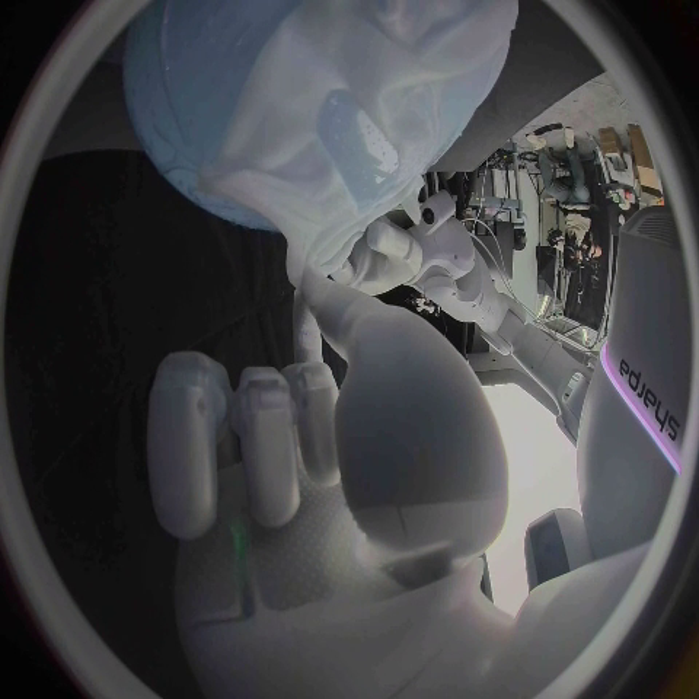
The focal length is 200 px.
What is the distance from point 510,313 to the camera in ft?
1.187

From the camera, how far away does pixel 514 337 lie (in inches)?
14.20

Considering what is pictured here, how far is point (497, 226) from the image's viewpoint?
1031 millimetres
